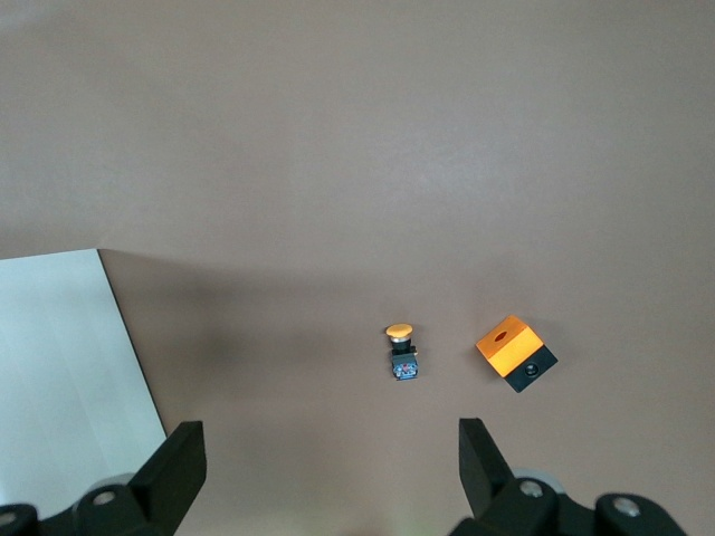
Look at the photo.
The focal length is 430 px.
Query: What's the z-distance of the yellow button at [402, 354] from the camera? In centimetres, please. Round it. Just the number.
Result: 63
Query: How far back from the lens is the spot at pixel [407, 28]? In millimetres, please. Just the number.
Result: 594
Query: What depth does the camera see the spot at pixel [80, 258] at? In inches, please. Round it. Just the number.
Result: 24
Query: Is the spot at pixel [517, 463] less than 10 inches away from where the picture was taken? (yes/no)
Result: no
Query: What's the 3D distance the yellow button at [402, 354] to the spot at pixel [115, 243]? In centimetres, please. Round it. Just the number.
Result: 46
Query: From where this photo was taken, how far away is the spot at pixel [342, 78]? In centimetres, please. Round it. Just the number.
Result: 61
